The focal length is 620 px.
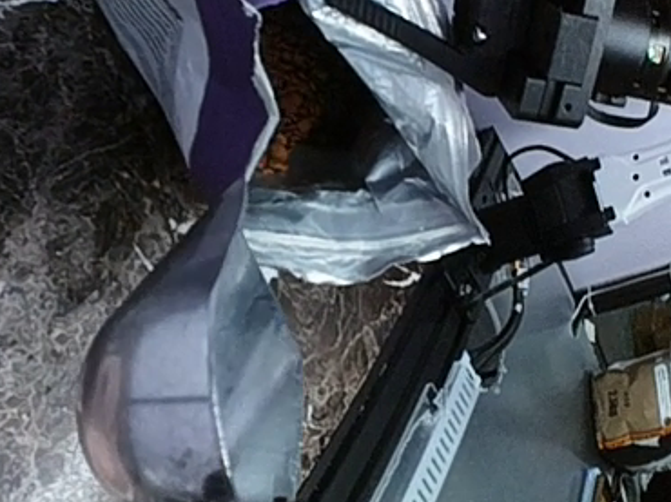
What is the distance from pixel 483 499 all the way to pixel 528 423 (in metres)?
0.140

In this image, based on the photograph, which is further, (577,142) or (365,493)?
(577,142)

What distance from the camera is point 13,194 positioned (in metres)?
0.269

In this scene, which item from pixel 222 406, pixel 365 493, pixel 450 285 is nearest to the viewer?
pixel 222 406

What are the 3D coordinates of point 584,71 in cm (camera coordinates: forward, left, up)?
(21.7, -9.6, 6.5)

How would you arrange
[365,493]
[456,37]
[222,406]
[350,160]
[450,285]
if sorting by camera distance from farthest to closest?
[450,285]
[365,493]
[350,160]
[456,37]
[222,406]

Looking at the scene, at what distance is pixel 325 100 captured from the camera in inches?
14.44

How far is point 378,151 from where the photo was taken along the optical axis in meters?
0.328

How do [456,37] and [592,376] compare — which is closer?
[456,37]

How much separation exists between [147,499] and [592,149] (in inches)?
30.27

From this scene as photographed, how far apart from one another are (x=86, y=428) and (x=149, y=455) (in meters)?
0.016

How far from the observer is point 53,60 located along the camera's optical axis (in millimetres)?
304

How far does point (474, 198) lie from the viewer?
0.655 metres

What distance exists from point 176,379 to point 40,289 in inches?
8.10

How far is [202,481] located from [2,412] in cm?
19.3

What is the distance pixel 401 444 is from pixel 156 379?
388 mm

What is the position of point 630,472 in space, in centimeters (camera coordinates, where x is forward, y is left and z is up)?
(85.3, -46.0, -33.9)

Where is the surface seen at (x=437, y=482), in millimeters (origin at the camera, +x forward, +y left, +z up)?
(482, -87, -188)

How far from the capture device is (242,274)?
0.117m

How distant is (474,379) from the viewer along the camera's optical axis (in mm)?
572

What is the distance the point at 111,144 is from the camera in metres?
0.324

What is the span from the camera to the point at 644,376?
2.559 ft

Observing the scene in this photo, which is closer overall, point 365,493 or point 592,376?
point 365,493
